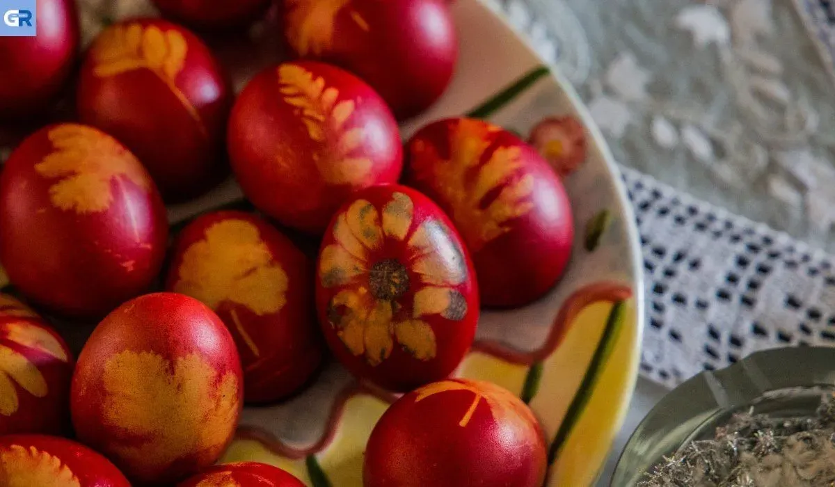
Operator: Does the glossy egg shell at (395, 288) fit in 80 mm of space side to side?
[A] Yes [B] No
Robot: A
